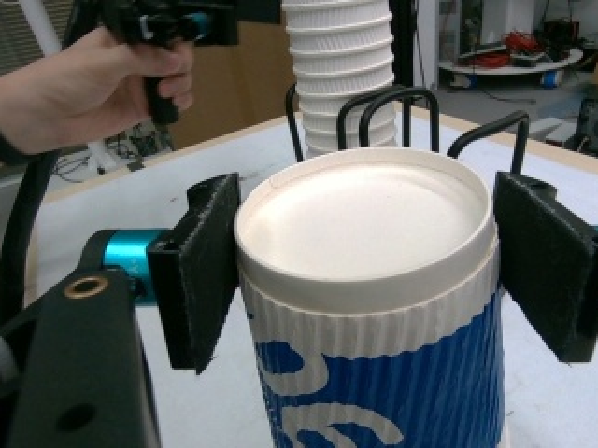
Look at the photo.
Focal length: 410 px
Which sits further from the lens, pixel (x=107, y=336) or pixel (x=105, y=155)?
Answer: pixel (x=105, y=155)
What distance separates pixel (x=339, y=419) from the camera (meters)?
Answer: 0.085
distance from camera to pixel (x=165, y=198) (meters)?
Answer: 0.497
